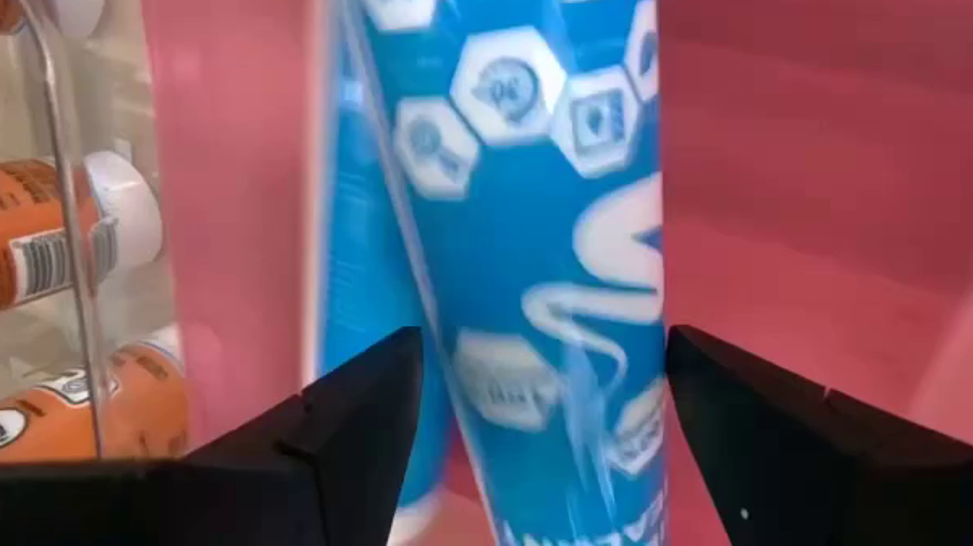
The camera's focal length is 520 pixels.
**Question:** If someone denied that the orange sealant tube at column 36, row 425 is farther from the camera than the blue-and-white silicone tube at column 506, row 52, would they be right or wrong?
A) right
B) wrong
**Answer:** B

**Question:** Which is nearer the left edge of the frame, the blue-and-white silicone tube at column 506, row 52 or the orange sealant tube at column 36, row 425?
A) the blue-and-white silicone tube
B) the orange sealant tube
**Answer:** B

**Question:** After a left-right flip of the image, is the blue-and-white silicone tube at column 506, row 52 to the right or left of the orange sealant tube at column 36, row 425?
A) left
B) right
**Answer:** A

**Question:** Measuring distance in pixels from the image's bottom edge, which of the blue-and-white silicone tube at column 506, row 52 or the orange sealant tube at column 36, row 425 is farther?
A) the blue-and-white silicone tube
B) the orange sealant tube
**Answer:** A

